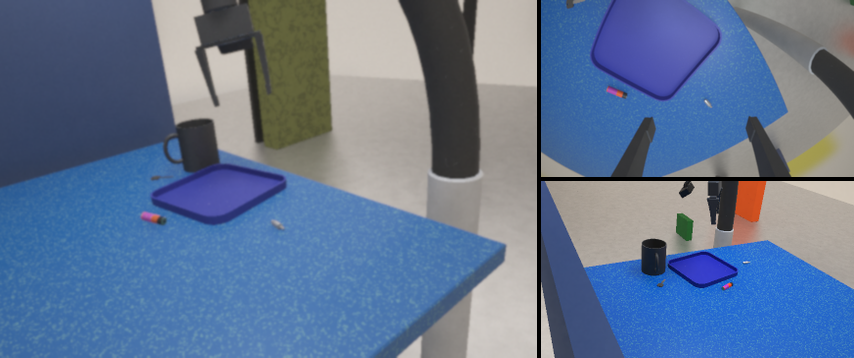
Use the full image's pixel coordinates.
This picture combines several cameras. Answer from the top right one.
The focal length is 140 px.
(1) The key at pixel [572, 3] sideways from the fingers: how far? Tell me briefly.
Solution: 0.242 meters left or so.
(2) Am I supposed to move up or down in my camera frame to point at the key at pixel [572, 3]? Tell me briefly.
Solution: Up in the wrist-cam view.
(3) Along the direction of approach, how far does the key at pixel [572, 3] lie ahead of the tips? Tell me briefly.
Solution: The key at pixel [572, 3] is 0.128 meters ahead.
